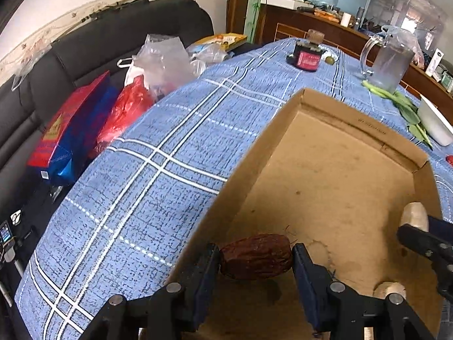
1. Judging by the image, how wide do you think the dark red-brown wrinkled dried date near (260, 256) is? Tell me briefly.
Something like 2.5 cm.
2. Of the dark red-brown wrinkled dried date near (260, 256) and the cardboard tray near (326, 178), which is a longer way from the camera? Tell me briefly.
The cardboard tray is the farther one.
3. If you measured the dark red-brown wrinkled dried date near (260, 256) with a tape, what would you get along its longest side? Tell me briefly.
close to 3.9 cm
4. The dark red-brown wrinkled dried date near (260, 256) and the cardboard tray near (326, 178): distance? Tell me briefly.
It comes to 12.3 cm.
